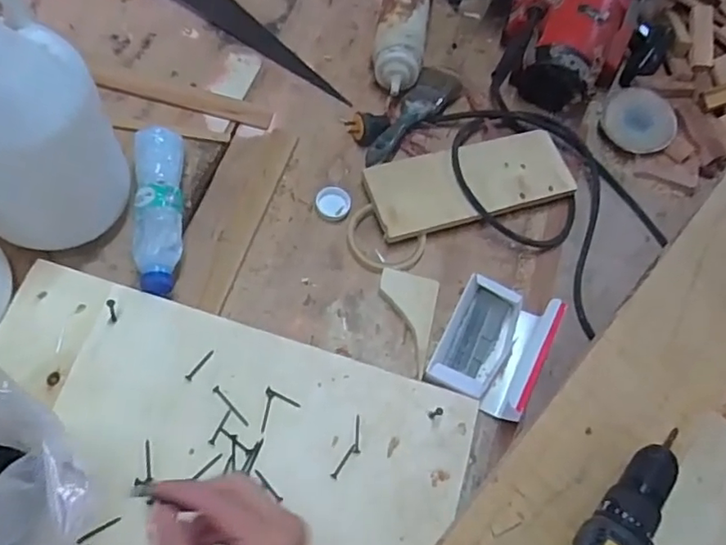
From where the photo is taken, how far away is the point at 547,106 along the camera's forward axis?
2.568 feet

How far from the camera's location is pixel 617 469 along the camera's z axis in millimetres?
552

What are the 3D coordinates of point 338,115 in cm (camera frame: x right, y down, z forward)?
(-3.2, -20.4, 74.0)

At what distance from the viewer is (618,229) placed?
0.721 m

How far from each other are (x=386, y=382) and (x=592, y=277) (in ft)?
1.016

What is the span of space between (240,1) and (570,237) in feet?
1.796

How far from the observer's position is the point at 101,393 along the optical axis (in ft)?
1.762

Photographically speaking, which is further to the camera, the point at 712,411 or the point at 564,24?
the point at 564,24

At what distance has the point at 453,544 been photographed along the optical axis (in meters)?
0.505

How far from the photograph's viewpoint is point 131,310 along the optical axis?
57.2cm

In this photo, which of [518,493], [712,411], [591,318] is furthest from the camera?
[591,318]

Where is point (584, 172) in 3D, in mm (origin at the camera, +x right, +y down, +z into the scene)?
(295, -133, 744)

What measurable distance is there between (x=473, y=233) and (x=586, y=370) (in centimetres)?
20.9

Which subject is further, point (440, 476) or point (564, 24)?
point (564, 24)

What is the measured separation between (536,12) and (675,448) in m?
0.555

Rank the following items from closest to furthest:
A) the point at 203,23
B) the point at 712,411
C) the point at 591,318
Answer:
1. the point at 712,411
2. the point at 591,318
3. the point at 203,23

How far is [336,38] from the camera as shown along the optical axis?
786 mm

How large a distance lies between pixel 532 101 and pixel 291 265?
0.419 m

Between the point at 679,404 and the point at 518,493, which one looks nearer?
the point at 518,493

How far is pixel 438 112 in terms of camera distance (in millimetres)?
746

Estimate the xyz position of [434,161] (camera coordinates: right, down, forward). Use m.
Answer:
(0.088, -0.137, 0.700)

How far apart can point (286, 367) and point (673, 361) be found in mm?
417

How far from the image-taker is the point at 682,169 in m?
0.754
